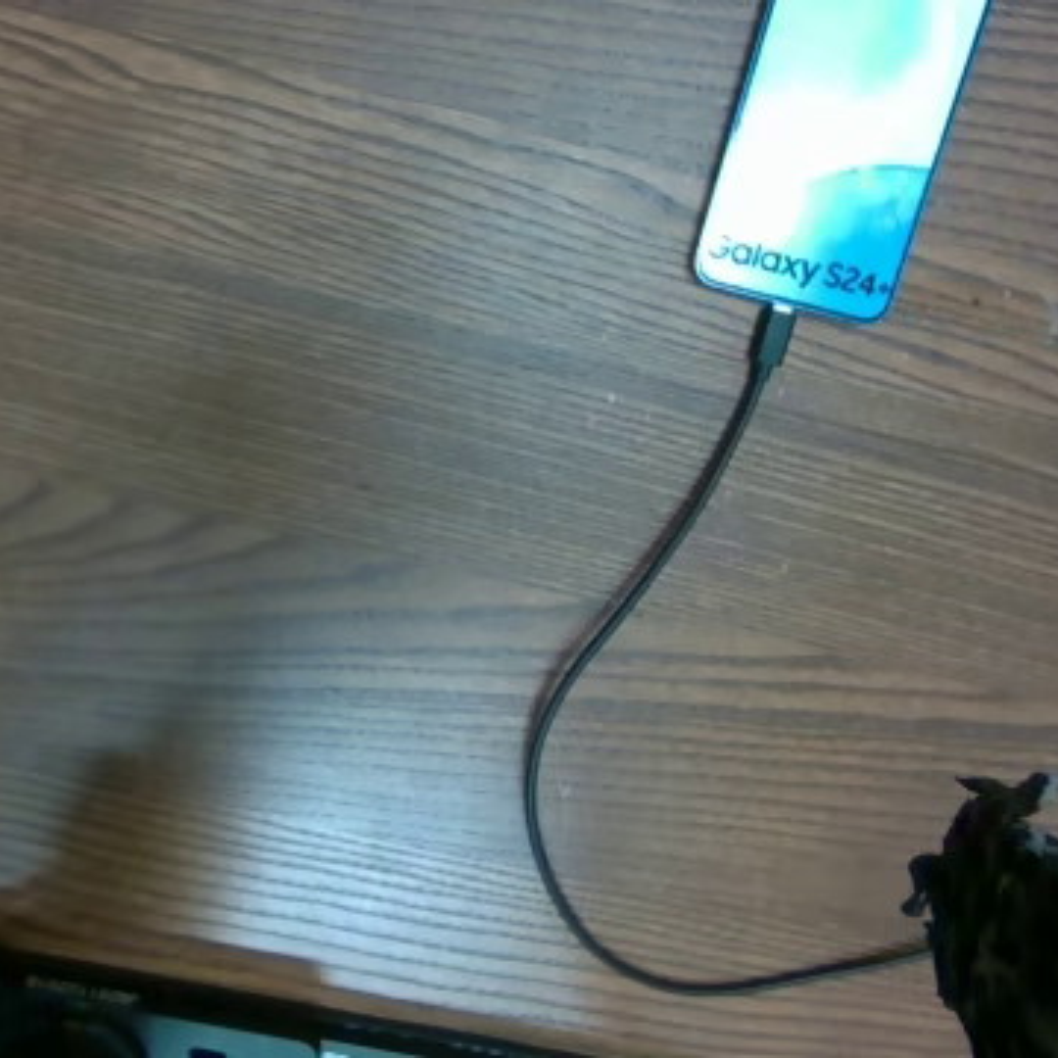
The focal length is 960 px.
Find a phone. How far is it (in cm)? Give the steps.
Location: (862, 60)
Edges: (739, 110), (933, 168)
Size in the image = √((933 − 739)² + (168 − 110)²) = 202 px
True size ≈ 7.4 cm
Depth = focal length × true size / size in the image = 960 × 7.4 / 202 = 35.2 cm
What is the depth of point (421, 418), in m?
0.363
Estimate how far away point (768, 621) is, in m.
0.384
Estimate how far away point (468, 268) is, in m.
0.351
